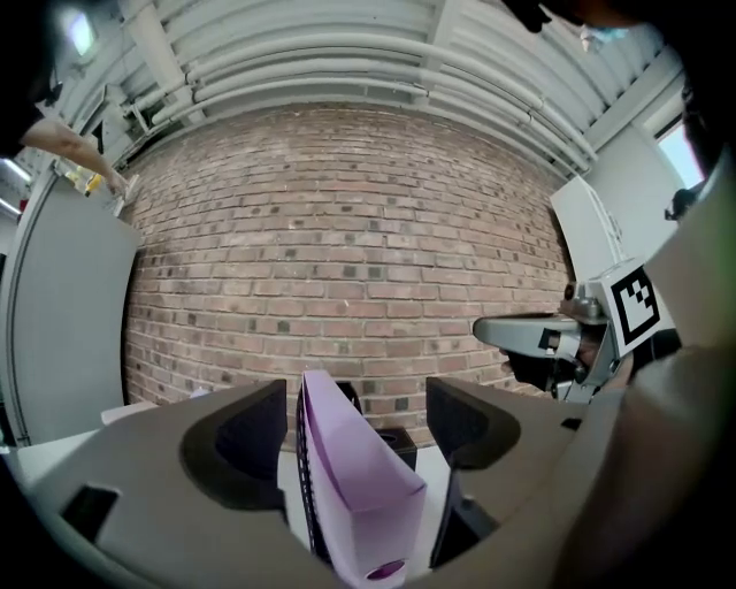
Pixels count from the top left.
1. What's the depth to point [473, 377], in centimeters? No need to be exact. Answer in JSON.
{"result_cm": 52}
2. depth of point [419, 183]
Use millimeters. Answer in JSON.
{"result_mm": 660}
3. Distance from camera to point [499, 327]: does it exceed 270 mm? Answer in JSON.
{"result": false}
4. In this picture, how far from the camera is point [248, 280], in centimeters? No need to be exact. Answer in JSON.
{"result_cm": 51}
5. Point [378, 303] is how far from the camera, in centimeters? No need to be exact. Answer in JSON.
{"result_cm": 54}
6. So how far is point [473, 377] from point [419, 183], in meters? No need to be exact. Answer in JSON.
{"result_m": 0.80}
